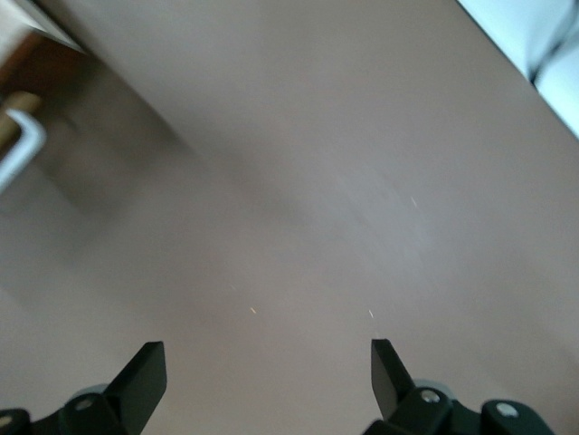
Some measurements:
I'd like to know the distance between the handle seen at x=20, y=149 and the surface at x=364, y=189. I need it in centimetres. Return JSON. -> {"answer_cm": 40.0}
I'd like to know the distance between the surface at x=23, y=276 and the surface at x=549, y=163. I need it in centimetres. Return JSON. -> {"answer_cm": 77.2}
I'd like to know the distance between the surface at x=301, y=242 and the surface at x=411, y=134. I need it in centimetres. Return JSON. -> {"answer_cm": 21.1}
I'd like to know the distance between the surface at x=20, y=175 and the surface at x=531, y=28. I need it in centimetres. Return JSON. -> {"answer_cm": 71.8}
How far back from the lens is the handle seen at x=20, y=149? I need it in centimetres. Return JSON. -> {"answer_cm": 35.1}
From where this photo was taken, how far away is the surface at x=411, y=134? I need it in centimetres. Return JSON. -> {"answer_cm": 47.3}
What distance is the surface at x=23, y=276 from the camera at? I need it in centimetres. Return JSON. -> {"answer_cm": 51.7}
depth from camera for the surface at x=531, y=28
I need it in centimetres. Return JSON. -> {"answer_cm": 44.5}
